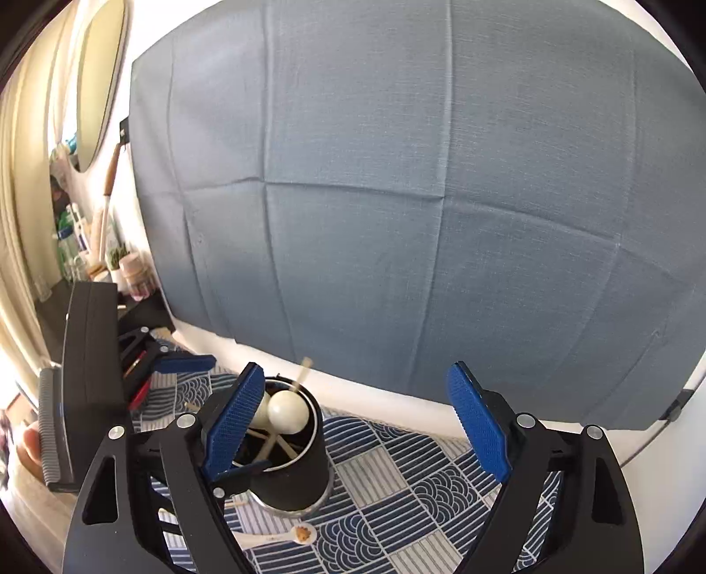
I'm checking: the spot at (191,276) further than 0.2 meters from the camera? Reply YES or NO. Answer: YES
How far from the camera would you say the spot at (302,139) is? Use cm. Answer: 25.8 centimeters
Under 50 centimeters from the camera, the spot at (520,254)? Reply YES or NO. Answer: YES
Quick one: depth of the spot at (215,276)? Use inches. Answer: 16.6 inches
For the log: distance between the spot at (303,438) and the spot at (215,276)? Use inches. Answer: 12.5 inches
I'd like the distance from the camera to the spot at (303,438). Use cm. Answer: 22.5 centimeters
